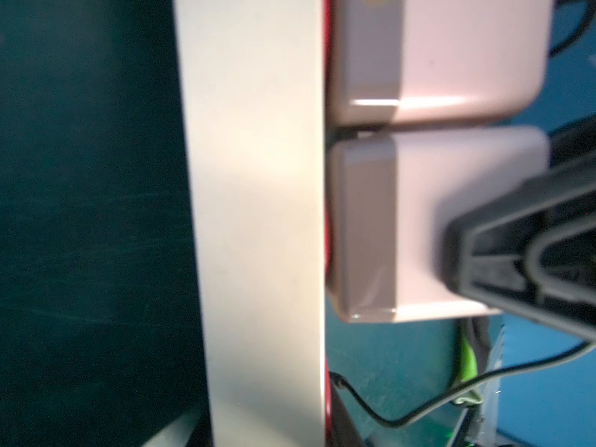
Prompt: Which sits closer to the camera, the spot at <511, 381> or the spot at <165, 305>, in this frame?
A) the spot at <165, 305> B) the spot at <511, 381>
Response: A)

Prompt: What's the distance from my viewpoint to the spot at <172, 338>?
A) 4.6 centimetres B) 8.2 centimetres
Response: B)

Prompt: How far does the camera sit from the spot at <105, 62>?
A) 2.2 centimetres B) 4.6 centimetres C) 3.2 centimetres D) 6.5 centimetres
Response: D)

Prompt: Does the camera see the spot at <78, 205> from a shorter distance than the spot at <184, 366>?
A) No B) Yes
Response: B)

